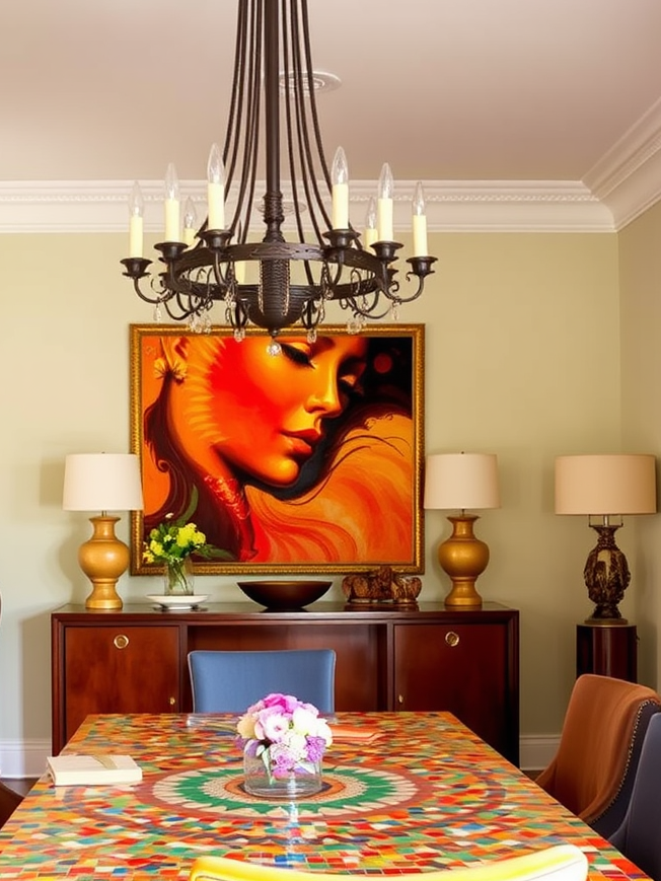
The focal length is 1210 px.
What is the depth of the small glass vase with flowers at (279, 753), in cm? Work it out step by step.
Edge pixels: (283, 694), (283, 799)
Physical size ≈ 21.6 cm
Size in pixels = 799 − 694 = 105 px
Depth = focal length × physical size ÷ size in pixels = 1210 × 21.6 ÷ 105 = 248.9 cm
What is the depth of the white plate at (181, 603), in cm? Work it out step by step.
Edge pixels: (150, 602), (206, 601)
Physical size ≈ 25.3 cm
Size in pixels = √((206 − 150)² + (602 − 601)²) = 56 px
Depth = focal length × physical size ÷ size in pixels = 1210 × 25.3 ÷ 56 = 546.7 cm
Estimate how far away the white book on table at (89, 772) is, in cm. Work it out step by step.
Edge pixels: (48, 771), (141, 769)
Physical size ≈ 20.4 cm
Size in pixels = √((141 − 48)² + (771 − 769)²) = 93 px
Depth = focal length × physical size ÷ size in pixels = 1210 × 20.4 ÷ 93 = 265.4 cm
